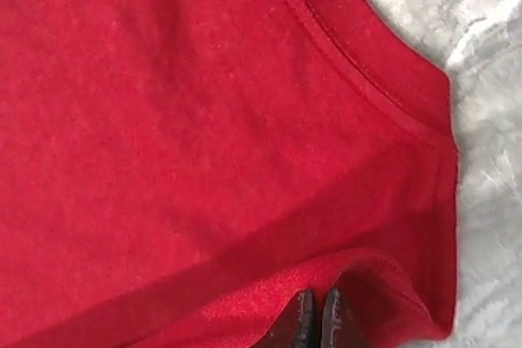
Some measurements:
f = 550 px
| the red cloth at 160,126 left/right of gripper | left |
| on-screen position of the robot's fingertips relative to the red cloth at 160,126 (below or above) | below |
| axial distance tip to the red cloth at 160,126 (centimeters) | 9.2 |
